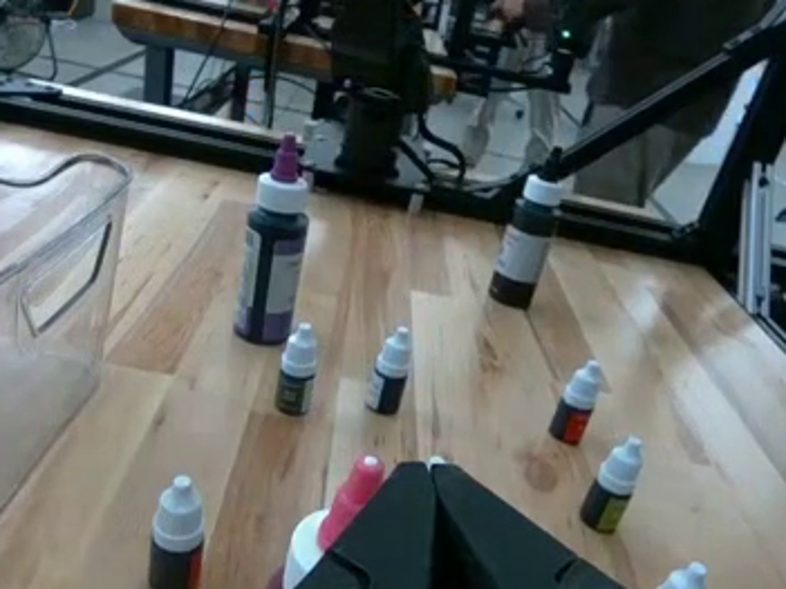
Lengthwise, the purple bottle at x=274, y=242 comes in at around 11.9 cm.
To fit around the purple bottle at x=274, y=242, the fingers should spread 3.1 cm.
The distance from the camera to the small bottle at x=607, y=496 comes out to 33.6 cm.
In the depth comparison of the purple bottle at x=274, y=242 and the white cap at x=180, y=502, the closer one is the white cap.
